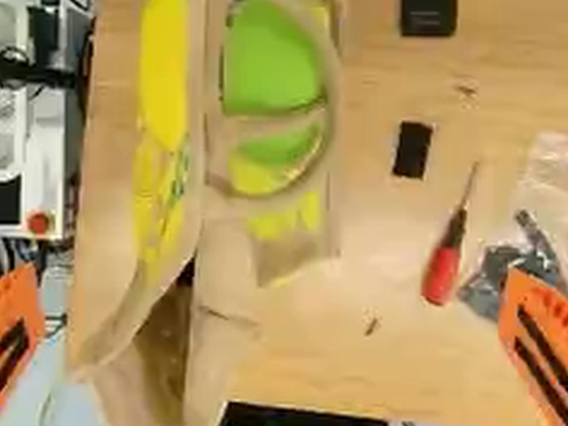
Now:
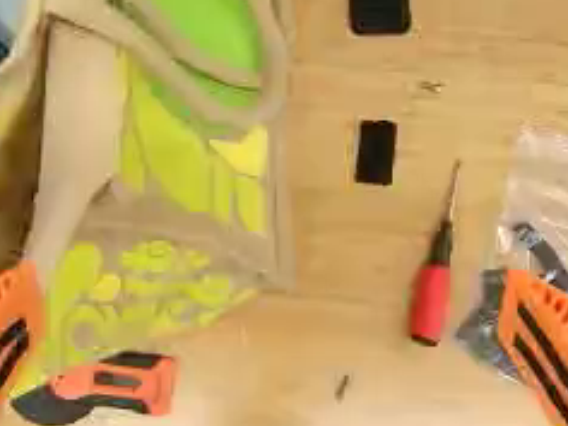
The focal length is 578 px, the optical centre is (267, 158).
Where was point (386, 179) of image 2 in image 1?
[418, 174]
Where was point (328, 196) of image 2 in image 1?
[369, 187]
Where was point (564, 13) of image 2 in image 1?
out of view
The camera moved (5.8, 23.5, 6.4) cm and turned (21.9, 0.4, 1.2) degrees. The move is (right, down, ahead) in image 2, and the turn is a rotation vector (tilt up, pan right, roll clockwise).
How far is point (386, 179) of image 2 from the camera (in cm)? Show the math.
In image 1: (418, 174)
Lens distortion: small
Without the rotation = (418, 174) rotated by (-21.9, -0.4, -1.2) degrees = (430, 405)
Shift in y = 405 - 179 = 226 px
Pixels from centre = 405 - 158 = 247 px
Depth = (focal length · move down - pixels from centre · move ahead) / shift = (578 · 23.5 - 247 · 6.4) / 226 = (13583 - 1580.8) / 226 = 12002.2 / 226 = 53.1 cm
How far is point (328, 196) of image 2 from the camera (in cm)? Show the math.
In image 1: (369, 187)
Lens distortion: small
Without the rotation = (369, 187) rotated by (-21.9, -0.4, -1.2) degrees = (378, 422)
Shift in y = 422 - 196 = 226 px
Pixels from centre = 422 - 158 = 264 px
Depth = (focal length · move down - pixels from centre · move ahead) / shift = (578 · 23.5 - 264 · 6.4) / 226 = (13583 - 1689.6) / 226 = 11893.4 / 226 = 52.6 cm
